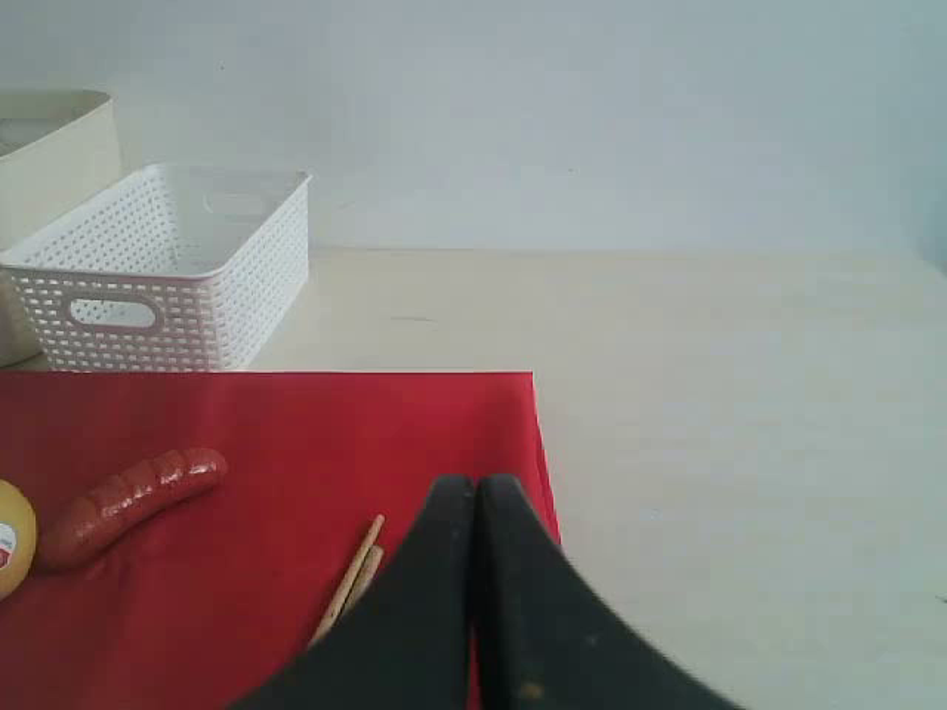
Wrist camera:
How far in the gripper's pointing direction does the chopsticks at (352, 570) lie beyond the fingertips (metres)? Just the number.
0.187
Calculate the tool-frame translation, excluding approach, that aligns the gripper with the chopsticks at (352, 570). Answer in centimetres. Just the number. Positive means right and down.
[-5.6, 15.8]
